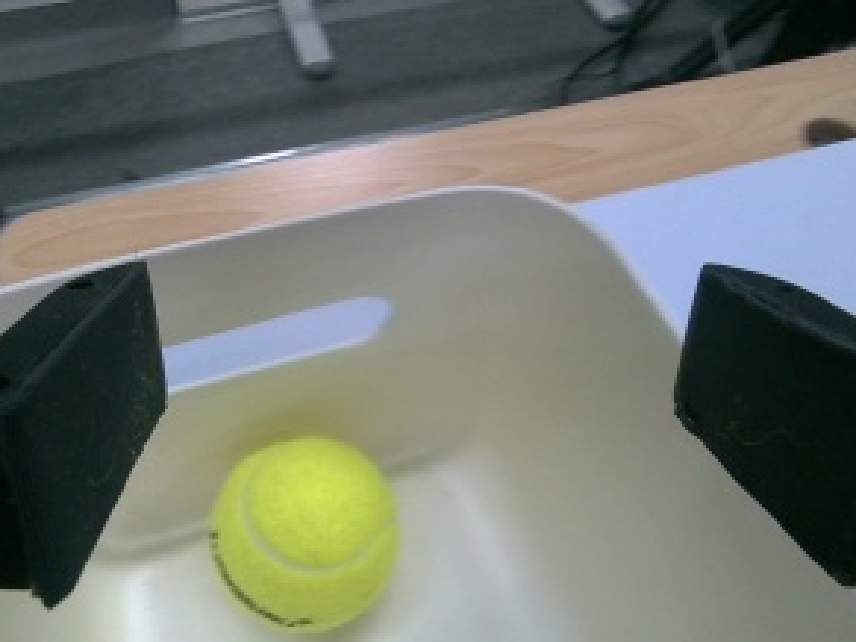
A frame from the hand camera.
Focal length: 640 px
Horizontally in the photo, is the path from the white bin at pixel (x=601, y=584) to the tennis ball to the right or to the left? left
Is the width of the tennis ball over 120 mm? no
